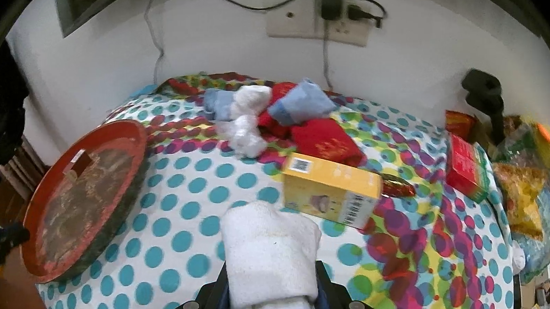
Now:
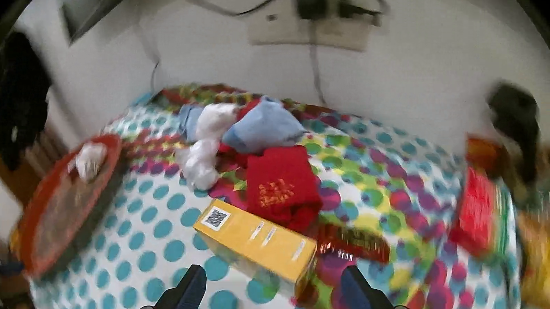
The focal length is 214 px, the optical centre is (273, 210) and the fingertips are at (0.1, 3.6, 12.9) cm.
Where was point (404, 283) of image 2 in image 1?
[427, 210]
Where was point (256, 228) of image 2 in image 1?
[336, 169]
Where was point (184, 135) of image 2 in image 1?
[211, 116]
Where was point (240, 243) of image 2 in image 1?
[328, 179]
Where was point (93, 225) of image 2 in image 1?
[125, 208]
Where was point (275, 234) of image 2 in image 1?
[351, 170]
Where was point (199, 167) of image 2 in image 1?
[250, 136]
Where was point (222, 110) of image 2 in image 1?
[260, 89]
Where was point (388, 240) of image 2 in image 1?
[409, 183]
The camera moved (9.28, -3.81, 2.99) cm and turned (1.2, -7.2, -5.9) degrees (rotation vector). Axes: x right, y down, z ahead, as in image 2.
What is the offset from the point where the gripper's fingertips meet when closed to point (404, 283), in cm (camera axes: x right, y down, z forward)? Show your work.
Same point in image 1: (427, 210)
Lens distortion: too large to triangulate
Estimated depth ~ 14.5 cm
Right of the camera ~ 10.9 cm
Down from the camera ~ 6.0 cm
From the fingertips = (right, down, depth) - fingertips = (10.9, 6.0, 14.5) - (0.1, 3.6, 12.9) = (10.8, 2.4, 1.6) cm
Between the fingers? no
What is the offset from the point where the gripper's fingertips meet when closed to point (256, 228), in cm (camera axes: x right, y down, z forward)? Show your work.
Same point in image 1: (336, 169)
Lens distortion: small
Without the rotation = (336, 169) rotated by (-1.2, 7.2, 5.9) degrees = (370, 180)
Shift in x = 370 - 256 = 114 px
Pixels from centre = 370 - 273 = 97 px
Depth = (focal length * move right - pixels from centre * move ahead) / shift = (214 * 9.28 - 97 * 2.99) / 114 = (1985.92 - 290.03) / 114 = 1695.89 / 114 = 14.9 cm
Right of the camera = (x - centre x) * depth / focal length = (256 - 273) * 14.9 / 214 = -1.2 cm
Down from the camera = (y - centre y) * depth / focal length = (228 - 210) * 14.9 / 214 = 1.3 cm
From the fingertips = (right, down, depth) - fingertips = (-1.2, 1.3, 14.9) - (0.1, 3.6, 12.9) = (-1.3, -2.3, 2.0) cm
Between the fingers? no
